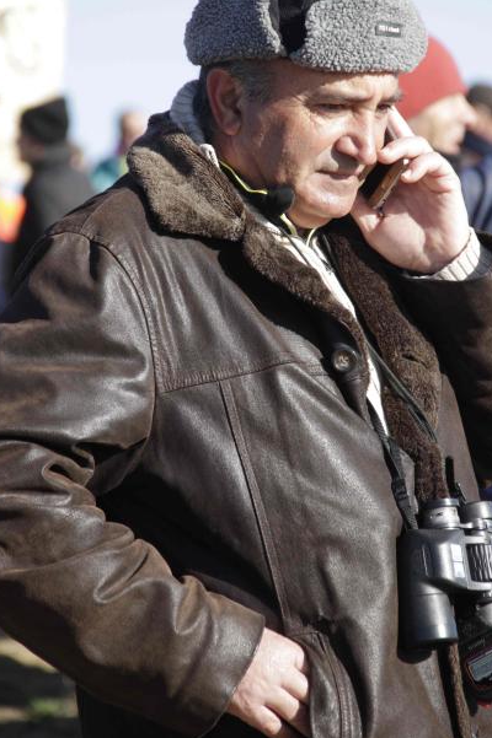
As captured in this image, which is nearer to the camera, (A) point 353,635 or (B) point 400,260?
(A) point 353,635

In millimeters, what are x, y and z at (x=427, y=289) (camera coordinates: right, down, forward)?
(317, -140, 2253)

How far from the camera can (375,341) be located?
219 cm

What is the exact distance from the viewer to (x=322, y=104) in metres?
2.06

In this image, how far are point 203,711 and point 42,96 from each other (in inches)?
416

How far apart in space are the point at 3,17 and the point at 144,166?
10.1m

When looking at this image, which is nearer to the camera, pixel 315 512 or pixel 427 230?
pixel 315 512

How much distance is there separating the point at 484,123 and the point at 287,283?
6.86m

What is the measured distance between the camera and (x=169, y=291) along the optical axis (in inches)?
77.8

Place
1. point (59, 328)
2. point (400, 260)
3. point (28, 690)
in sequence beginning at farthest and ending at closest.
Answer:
1. point (28, 690)
2. point (400, 260)
3. point (59, 328)

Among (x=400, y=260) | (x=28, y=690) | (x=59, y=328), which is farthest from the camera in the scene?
(x=28, y=690)

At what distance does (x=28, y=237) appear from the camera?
6.19m

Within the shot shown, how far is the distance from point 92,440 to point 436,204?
82 cm

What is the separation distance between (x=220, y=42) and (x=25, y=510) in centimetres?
80

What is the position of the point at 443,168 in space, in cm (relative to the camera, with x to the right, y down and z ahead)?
(35, -36, 230)

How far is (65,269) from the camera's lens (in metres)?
1.92

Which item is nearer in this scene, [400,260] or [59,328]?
[59,328]

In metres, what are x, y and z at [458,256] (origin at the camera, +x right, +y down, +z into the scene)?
(0.38, -0.20, 2.30)

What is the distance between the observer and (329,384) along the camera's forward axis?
6.63 ft

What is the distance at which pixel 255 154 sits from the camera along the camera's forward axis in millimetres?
2098

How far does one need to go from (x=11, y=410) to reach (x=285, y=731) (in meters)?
0.61

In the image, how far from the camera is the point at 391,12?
204cm

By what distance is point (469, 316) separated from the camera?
2232mm
